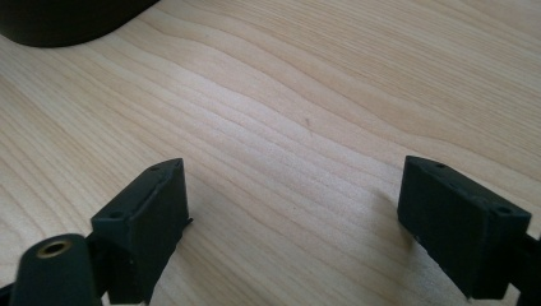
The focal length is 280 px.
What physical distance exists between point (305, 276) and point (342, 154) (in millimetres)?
50

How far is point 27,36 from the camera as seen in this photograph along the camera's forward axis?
139 mm

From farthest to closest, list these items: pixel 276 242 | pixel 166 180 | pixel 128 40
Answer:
pixel 128 40
pixel 276 242
pixel 166 180

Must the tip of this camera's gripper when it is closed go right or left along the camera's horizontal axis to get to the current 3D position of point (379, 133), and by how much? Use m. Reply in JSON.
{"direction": "right", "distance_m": 0.039}

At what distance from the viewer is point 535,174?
0.366 feet

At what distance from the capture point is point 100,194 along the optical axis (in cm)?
10.6

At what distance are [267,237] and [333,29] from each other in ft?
0.388

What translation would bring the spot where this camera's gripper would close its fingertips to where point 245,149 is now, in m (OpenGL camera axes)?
(-0.019, 0.010, -0.003)

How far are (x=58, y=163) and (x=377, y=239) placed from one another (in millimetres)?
128

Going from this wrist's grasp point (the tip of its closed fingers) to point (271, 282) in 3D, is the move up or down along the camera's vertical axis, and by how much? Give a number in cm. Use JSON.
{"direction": "down", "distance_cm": 3.5}

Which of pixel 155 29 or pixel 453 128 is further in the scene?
pixel 155 29

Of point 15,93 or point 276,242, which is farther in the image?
point 15,93

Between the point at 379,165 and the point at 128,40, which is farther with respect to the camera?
the point at 128,40

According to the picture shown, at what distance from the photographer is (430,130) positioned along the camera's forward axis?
121 mm

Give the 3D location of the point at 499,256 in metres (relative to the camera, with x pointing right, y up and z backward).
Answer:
(0.050, -0.023, -0.060)

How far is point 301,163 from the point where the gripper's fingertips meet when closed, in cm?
0.6

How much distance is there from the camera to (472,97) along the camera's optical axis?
0.130 meters

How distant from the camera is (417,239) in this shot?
0.274 feet

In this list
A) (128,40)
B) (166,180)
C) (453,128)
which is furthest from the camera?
(128,40)

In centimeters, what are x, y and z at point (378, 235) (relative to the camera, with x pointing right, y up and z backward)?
(3.9, -2.9, -9.9)

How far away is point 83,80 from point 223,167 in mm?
86

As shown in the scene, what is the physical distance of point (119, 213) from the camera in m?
0.060

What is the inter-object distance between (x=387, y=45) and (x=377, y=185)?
0.273 ft

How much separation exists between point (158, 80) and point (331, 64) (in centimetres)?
8.6

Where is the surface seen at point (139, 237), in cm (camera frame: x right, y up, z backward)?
(-2.9, -1.9, -6.1)

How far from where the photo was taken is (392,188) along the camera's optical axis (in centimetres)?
10.8

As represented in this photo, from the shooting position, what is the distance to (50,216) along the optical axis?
4.00 inches
